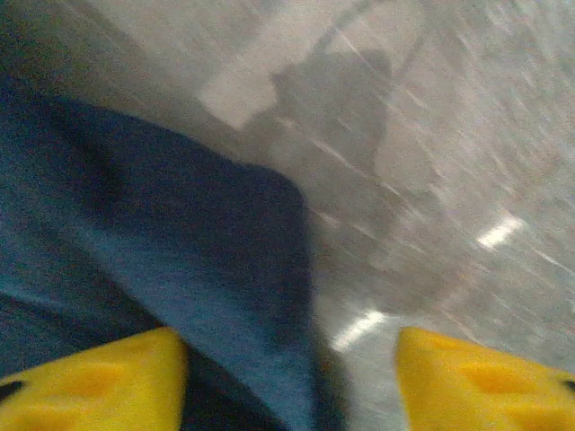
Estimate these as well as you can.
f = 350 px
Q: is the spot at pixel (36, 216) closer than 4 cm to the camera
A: nope
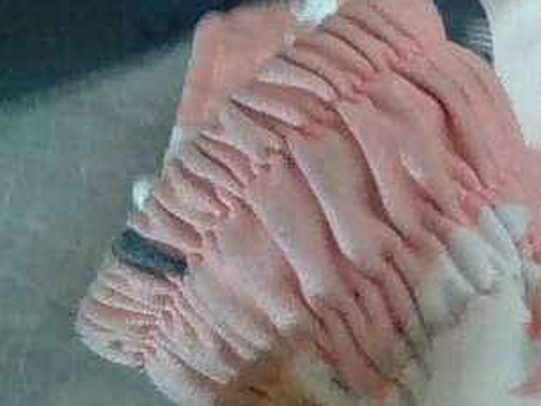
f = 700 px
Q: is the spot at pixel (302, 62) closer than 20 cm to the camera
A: yep
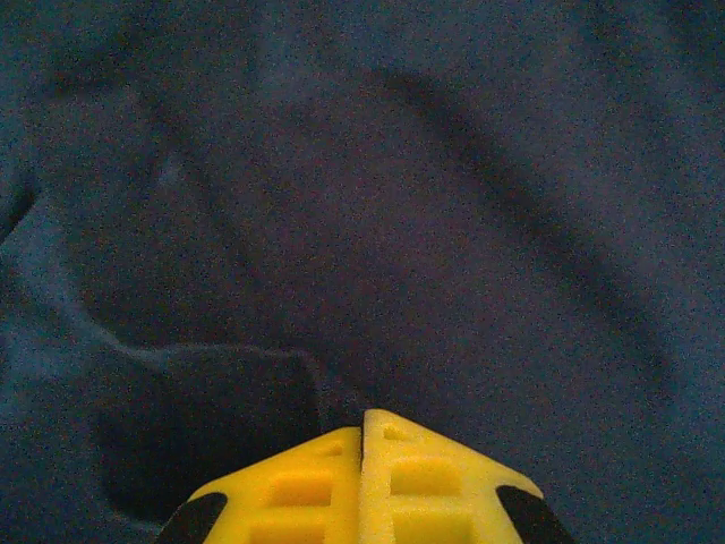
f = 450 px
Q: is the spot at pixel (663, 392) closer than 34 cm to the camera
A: yep
